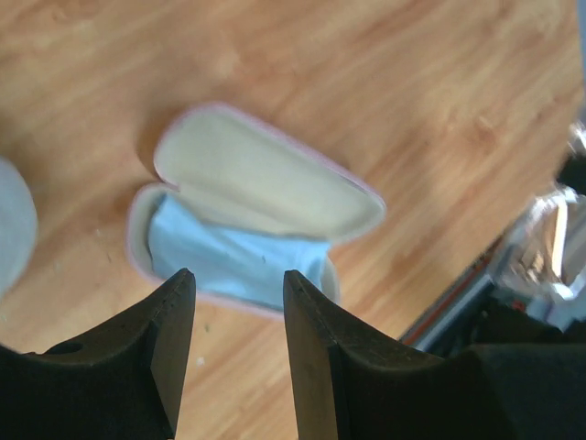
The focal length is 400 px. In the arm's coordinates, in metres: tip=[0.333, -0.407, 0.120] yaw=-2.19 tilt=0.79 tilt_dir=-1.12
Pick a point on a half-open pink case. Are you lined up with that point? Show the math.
Half-open pink case: pixel (255, 183)
Spot straight below the gripper: (172, 227)
Offset right in the image ≈ 0.057 m
Offset up in the image ≈ 0.023 m
Image right, in the arm's axes = (cos(yaw), sin(yaw)) = (cos(-2.19), sin(-2.19)) = (-0.580, -0.814)
Image up, in the arm's axes = (-sin(yaw), cos(yaw)) = (0.814, -0.580)
Move = offset right * image right + offset up * image up = 0.057 * (-0.580, -0.814) + 0.023 * (0.814, -0.580) = (-0.014, -0.060) m
Target = tip + move = (0.333, -0.407) + (-0.014, -0.060) = (0.319, -0.467) m
Distance to move = sqrt((-0.014)^2 + (-0.060)^2) = 0.062 m
Lined up (within 0.02 m)? 0.062 >= 0.02, so no
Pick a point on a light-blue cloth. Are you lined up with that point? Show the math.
Light-blue cloth: pixel (239, 260)
Spot straight below the gripper: (172, 227)
Offset right in the image ≈ 0.043 m
Offset up in the image ≈ -0.024 m
Image right, in the arm's axes = (cos(yaw), sin(yaw)) = (cos(-2.19), sin(-2.19)) = (-0.580, -0.814)
Image up, in the arm's axes = (-sin(yaw), cos(yaw)) = (0.814, -0.580)
Move = offset right * image right + offset up * image up = 0.043 * (-0.580, -0.814) + (-0.024) * (0.814, -0.580) = (-0.044, -0.021) m
Target = tip + move = (0.333, -0.407) + (-0.044, -0.021) = (0.289, -0.428) m
Distance to move = sqrt((-0.044)^2 + (-0.021)^2) = 0.049 m
Lined up (within 0.02 m)? 0.049 >= 0.02, so no
